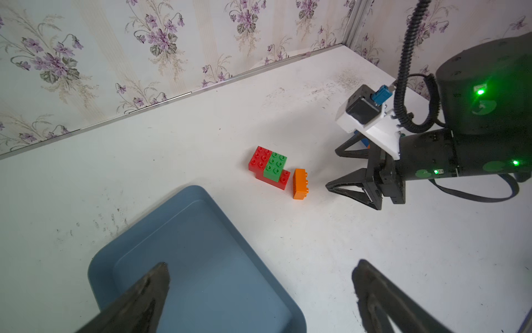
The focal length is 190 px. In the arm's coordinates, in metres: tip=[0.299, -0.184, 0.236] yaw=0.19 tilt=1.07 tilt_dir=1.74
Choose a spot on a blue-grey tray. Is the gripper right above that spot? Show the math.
Blue-grey tray: at (226, 294)
Going straight down, the gripper lands at: (258, 291)
Error right in the picture ≈ -0.048 m
Error up in the picture ≈ -0.004 m
Picture right, in the arm's axes = (cos(yaw), sin(yaw)) = (cos(0.19), sin(0.19)) = (0.982, 0.189)
Picture up, in the arm's axes = (-sin(yaw), cos(yaw)) = (-0.189, 0.982)
Move = error right * picture right + error up * picture up = -0.048 * (0.982, 0.189) + (-0.004) * (-0.189, 0.982) = (-0.046, -0.013) m
New position = tip + move = (0.299, -0.184) + (-0.046, -0.013) = (0.253, -0.197) m
Length of the move = sqrt((-0.046)^2 + (-0.013)^2) = 0.048 m
Lined up (within 0.02 m)? 0.048 >= 0.02, so no
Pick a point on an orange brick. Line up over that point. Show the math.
Orange brick: at (300, 175)
Going straight down, the gripper lands at: (258, 291)
Error right in the picture ≈ 0.079 m
Error up in the picture ≈ 0.175 m
Picture right, in the arm's axes = (cos(yaw), sin(yaw)) = (cos(0.19), sin(0.19)) = (0.982, 0.189)
Picture up, in the arm's axes = (-sin(yaw), cos(yaw)) = (-0.189, 0.982)
Move = error right * picture right + error up * picture up = 0.079 * (0.982, 0.189) + 0.175 * (-0.189, 0.982) = (0.045, 0.187) m
New position = tip + move = (0.299, -0.184) + (0.045, 0.187) = (0.344, 0.003) m
Length of the move = sqrt(0.045^2 + 0.187^2) = 0.192 m
Already lined up (within 0.02 m)? 0.192 >= 0.02, so no
